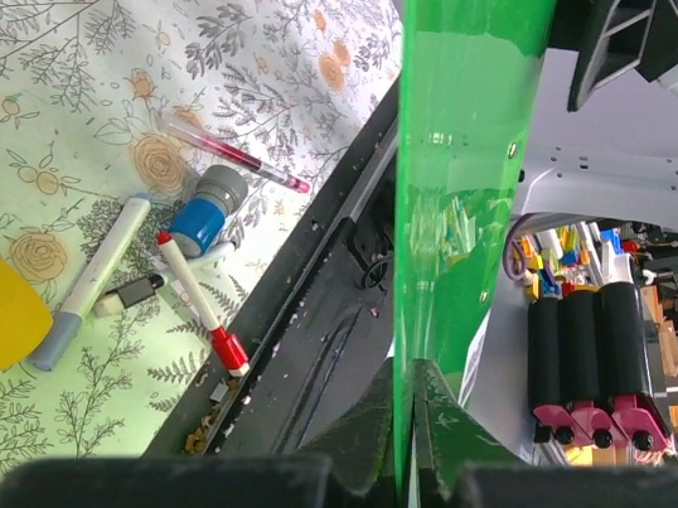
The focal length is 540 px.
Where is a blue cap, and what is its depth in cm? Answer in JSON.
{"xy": [197, 225], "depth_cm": 34.9}
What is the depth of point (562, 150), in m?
0.52
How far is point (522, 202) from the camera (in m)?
0.52
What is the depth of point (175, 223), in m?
0.34
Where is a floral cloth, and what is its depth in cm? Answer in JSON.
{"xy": [34, 80], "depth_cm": 30.1}
